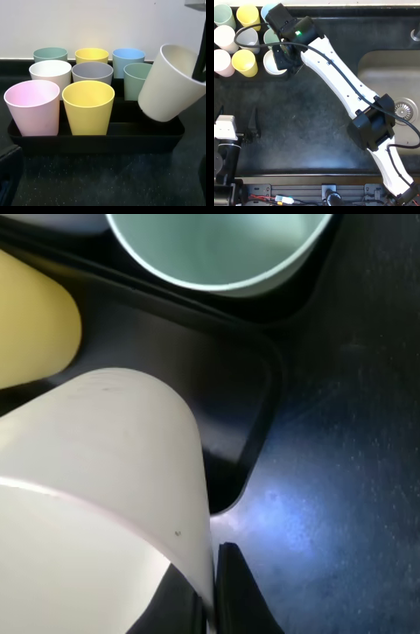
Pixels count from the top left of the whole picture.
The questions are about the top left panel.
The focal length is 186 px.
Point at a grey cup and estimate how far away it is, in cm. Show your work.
Location: (92, 72)
Edge pixels: (71, 71), (112, 74)
Apparent size = sqrt((112 - 71)**2 + (74 - 71)**2) = 41 px
Physical size ~ 7.4 cm
Distance = focal length * physical size / apparent size = 186 * 7.4 / 41 = 33.6 cm
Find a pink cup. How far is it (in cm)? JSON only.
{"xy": [33, 107], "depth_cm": 22.7}
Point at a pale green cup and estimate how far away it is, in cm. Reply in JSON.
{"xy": [135, 80], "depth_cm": 31.2}
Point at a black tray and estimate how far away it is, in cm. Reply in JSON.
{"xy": [93, 138], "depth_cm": 25.8}
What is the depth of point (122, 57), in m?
0.438
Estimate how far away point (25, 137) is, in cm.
25.3
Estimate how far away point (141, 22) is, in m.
0.438
